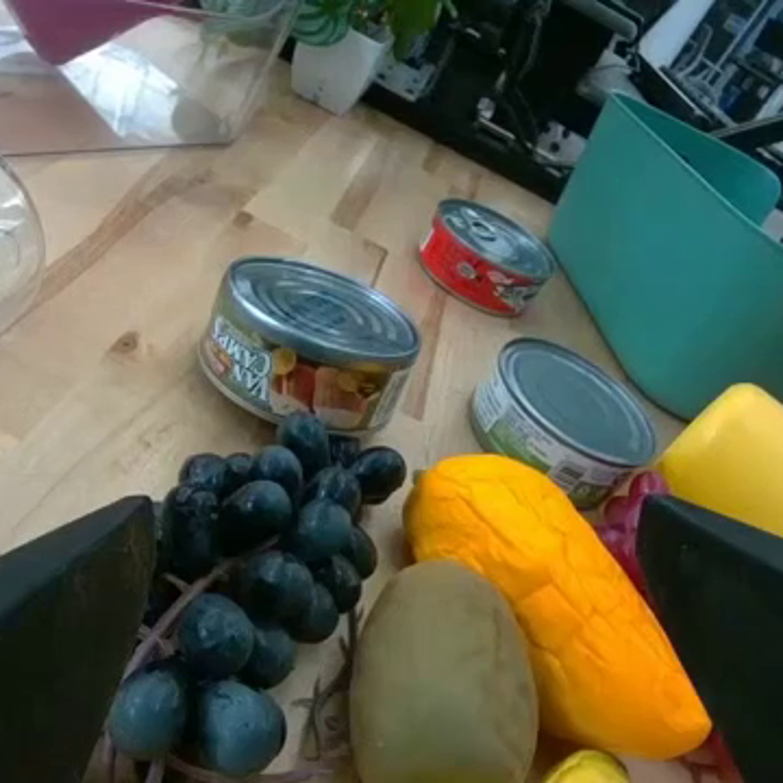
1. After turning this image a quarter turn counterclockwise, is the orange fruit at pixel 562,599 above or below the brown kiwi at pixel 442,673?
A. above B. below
A.
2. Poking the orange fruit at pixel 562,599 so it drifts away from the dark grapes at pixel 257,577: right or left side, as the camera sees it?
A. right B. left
B.
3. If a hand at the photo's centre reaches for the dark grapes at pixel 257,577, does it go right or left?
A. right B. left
B.
